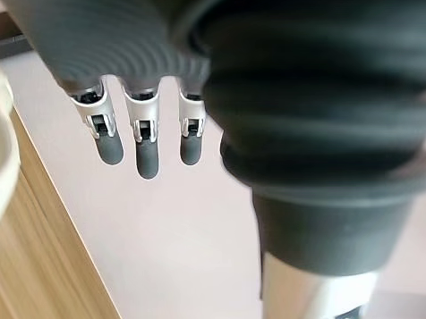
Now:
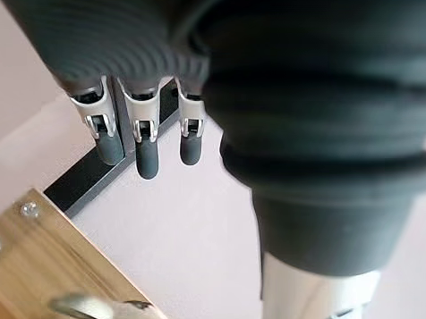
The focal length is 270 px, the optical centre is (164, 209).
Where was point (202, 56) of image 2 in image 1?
on the gripper
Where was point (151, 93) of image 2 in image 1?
on the gripper
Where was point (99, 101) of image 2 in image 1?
on the gripper
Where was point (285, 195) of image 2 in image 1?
on the gripper
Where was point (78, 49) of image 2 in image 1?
on the gripper
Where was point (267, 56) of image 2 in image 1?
on the gripper
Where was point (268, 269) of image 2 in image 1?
on the gripper
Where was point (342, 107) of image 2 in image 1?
on the gripper
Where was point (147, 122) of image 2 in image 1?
on the gripper
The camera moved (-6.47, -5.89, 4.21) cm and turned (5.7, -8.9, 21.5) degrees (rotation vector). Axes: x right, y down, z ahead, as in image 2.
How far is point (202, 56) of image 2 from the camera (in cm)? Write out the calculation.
In image 1: it moves with the camera, so can't triangulate
Depth by eye ≈ 5.8 cm
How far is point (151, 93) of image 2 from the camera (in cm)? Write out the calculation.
In image 1: it moves with the camera, so can't triangulate
Depth by eye ≈ 11.6 cm
